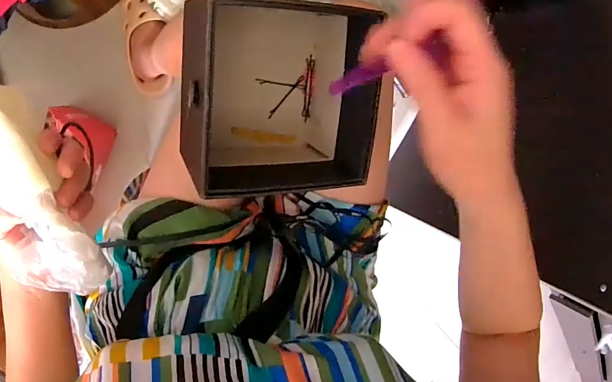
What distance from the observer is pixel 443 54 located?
182 millimetres

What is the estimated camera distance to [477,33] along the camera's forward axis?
17.3 centimetres

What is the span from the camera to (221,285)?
0.351 m

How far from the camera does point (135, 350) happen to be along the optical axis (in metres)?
0.244

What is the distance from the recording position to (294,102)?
1.224 ft

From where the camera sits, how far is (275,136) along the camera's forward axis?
1.231 feet

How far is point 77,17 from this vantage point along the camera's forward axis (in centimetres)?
61.1

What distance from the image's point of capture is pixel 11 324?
0.250 m

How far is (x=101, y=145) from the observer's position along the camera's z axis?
2.164ft
